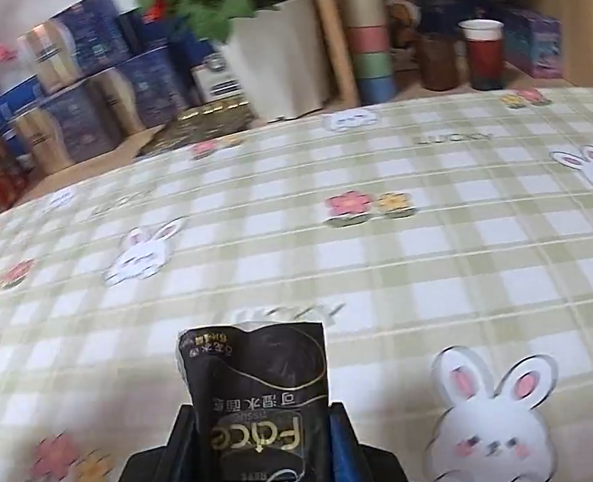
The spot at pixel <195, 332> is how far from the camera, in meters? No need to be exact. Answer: roughly 0.12 m
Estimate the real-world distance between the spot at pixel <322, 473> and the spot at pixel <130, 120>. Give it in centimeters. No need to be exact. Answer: roughly 89 cm
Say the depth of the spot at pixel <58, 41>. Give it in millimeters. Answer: roughly 698 mm
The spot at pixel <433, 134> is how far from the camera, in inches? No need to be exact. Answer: roughly 18 in
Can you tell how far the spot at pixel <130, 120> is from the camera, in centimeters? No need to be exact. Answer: roughly 84 cm
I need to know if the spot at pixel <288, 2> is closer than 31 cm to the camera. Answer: no
